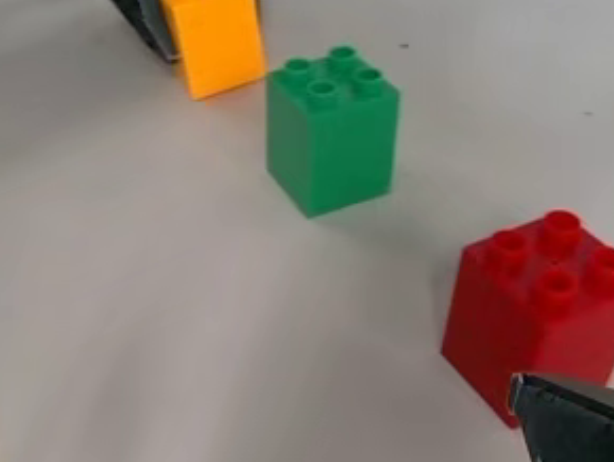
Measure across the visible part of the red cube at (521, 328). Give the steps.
True size ≈ 4.7 cm
Edges: (466, 380), (609, 247)
Apparent size = √((609 − 466)² + (380 − 247)²) = 195 px
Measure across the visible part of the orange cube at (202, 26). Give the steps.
True size ≈ 3.3 cm
Edges: (173, 36), (256, 10)
Apparent size = √((256 − 173)² + (36 − 10)²) = 87 px
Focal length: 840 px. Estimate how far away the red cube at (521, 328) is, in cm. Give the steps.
Distance from the camera = focal length × true size / apparent size = 840 × 4.7 / 195 = 20.2 cm
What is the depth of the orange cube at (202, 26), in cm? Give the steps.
Distance from the camera = focal length × true size / apparent size = 840 × 3.3 / 87 = 31.9 cm
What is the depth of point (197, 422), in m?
0.218
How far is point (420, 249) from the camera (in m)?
0.257
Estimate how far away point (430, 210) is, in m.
0.270
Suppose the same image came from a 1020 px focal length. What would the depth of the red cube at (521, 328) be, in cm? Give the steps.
Distance from the camera = focal length × true size / apparent size = 1020 × 4.7 / 195 = 24.6 cm
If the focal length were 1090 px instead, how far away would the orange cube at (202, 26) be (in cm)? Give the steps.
Distance from the camera = focal length × true size / apparent size = 1090 × 3.3 / 87 = 41.3 cm
